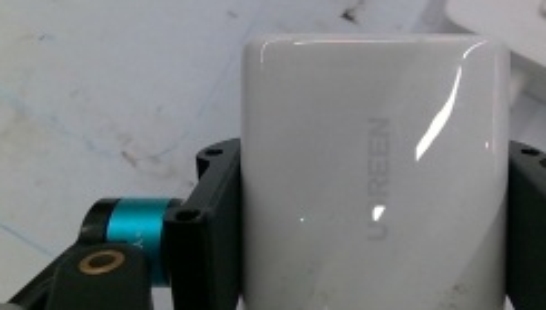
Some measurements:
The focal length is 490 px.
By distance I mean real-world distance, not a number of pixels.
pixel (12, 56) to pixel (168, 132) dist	92 millimeters
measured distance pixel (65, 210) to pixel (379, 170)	203 millimeters
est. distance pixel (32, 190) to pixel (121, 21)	94 millimeters
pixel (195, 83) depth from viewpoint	243 millimeters
